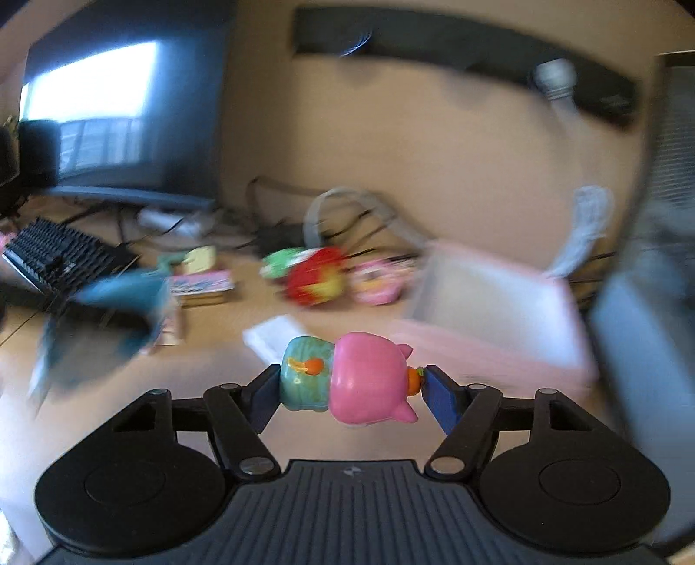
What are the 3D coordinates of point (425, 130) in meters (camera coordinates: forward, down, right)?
(0.392, -0.221, 0.103)

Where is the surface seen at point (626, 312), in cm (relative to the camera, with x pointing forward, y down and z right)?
(25.8, 2.0, 30.3)

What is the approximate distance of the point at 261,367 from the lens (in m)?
0.31

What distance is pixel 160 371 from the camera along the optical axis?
0.932 ft

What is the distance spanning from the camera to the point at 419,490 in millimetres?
49

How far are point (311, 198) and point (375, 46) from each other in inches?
10.24

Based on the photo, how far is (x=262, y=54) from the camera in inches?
15.72

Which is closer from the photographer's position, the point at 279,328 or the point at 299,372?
the point at 299,372

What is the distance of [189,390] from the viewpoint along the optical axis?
274mm

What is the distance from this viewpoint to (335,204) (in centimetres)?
50.0

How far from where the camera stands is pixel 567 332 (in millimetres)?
300

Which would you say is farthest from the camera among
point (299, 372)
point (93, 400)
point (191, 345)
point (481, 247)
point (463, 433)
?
point (481, 247)

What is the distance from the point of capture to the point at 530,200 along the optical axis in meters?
0.38

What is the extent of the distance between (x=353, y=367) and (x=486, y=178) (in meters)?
0.38

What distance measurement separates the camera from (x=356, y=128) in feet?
1.39

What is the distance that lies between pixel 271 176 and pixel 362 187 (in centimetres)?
16.0

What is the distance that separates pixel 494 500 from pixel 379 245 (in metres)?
0.48

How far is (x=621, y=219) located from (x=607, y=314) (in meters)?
0.15

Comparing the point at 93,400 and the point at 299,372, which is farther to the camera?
the point at 93,400

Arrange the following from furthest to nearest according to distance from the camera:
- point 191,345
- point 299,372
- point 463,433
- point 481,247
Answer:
point 481,247
point 191,345
point 299,372
point 463,433

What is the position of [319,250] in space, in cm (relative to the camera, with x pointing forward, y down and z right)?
(36.6, -4.9, -3.4)

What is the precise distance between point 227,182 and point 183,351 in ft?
1.16

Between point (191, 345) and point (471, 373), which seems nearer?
point (471, 373)
